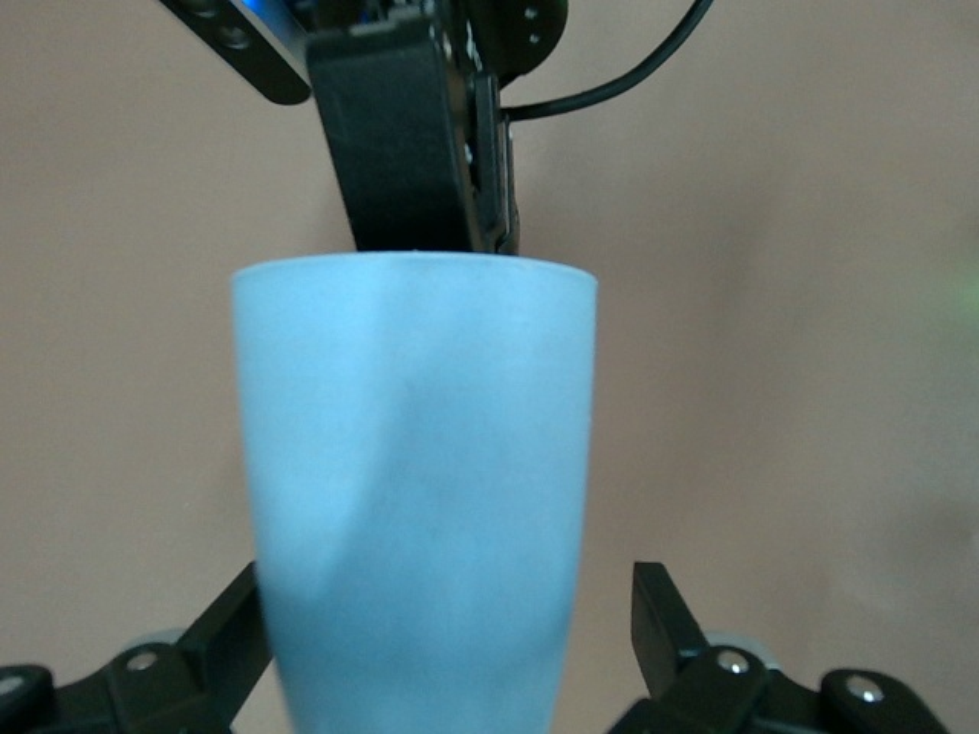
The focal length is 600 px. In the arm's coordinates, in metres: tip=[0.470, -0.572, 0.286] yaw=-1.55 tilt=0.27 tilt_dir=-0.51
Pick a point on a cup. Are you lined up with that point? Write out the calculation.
Cup: at (416, 383)
Where the gripper would land: (457, 597)
Error right in the picture ~ -0.011 m
Error up in the picture ~ 0.051 m
Picture right, in the arm's axes = (cos(yaw), sin(yaw)) = (cos(-1.55), sin(-1.55)) = (0.021, -1.000)
Picture up, in the arm's axes = (-sin(yaw), cos(yaw)) = (1.000, 0.021)
Move = error right * picture right + error up * picture up = -0.011 * (0.021, -1.000) + 0.051 * (1.000, 0.021) = (0.051, 0.012) m
Goal = tip + move = (0.470, -0.572) + (0.051, 0.012) = (0.521, -0.560) m
Distance to move = sqrt(0.051**2 + 0.012**2) = 0.052 m
Lined up (within 0.02 m)? 0.052 >= 0.02, so no
